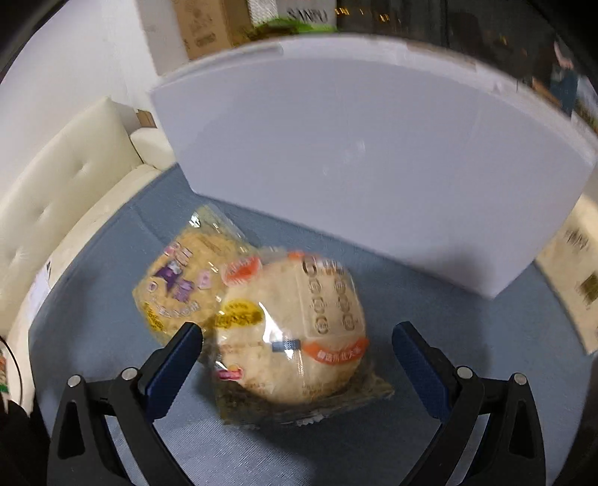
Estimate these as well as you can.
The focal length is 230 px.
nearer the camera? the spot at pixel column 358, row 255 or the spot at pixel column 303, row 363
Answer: the spot at pixel column 303, row 363
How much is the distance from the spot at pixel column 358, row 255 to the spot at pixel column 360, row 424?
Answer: 106 mm
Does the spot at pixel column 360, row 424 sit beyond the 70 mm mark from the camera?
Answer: yes
